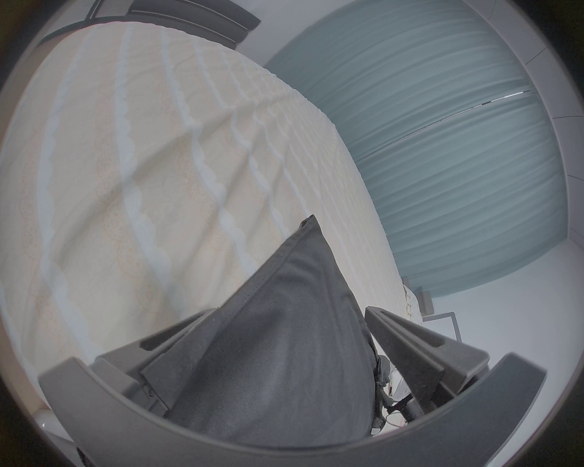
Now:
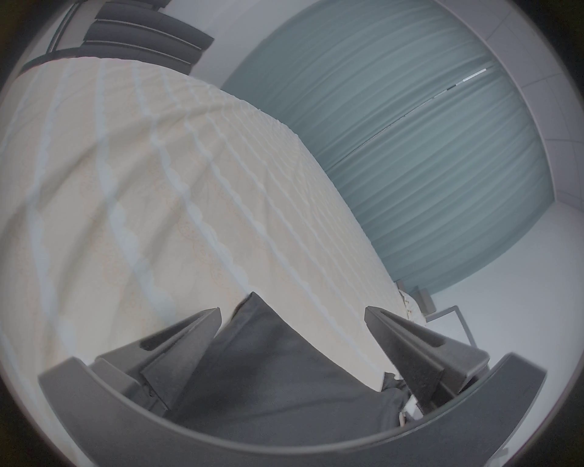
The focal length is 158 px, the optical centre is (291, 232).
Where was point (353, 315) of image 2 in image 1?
[366, 274]
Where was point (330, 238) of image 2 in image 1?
[355, 216]
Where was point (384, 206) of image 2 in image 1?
[403, 204]
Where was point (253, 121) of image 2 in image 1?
[303, 111]
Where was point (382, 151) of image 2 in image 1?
[409, 153]
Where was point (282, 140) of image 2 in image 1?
[323, 130]
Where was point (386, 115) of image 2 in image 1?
[418, 119]
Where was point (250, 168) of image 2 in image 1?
[308, 151]
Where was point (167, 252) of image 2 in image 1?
[278, 190]
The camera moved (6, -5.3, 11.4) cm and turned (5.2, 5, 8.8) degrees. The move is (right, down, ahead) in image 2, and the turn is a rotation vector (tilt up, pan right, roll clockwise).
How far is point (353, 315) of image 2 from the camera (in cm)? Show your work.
Same point in image 1: (366, 274)
Lens distortion: too large to triangulate
Estimated depth ≈ 30.1 cm
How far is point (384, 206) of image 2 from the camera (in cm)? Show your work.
Same point in image 1: (403, 204)
Lens distortion: too large to triangulate
Estimated depth ≈ 123.9 cm
